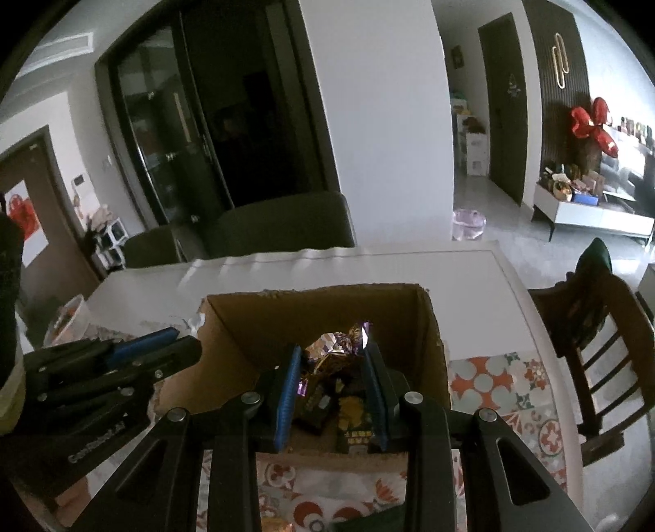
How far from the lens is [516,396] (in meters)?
0.234

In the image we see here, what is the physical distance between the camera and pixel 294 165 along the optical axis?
1.350 meters

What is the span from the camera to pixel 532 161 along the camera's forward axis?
156.0 centimetres

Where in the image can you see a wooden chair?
(601, 328)

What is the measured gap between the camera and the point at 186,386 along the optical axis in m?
0.201

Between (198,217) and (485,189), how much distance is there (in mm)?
2946

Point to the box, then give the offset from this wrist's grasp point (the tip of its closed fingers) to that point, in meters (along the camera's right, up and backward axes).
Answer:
[320,294], offset (-0.011, 0.025, -0.105)

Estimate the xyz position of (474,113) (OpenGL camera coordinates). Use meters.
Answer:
(1.951, 2.310, -2.468)

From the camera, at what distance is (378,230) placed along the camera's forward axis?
1.373 metres

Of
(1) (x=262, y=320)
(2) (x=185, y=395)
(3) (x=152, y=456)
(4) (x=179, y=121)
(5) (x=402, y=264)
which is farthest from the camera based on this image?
(4) (x=179, y=121)

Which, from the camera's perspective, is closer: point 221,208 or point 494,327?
point 494,327

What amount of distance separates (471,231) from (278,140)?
130.8 cm

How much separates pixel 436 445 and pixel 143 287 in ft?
2.808

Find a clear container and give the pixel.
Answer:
[66,318]

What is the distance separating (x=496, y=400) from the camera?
0.792ft

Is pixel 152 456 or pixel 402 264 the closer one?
pixel 152 456

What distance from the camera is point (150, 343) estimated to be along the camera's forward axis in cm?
12.9

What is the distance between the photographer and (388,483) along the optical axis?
0.202 metres

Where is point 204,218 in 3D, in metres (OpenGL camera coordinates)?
(-0.907, 0.455, -1.608)

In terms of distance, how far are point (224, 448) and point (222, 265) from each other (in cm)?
62.8
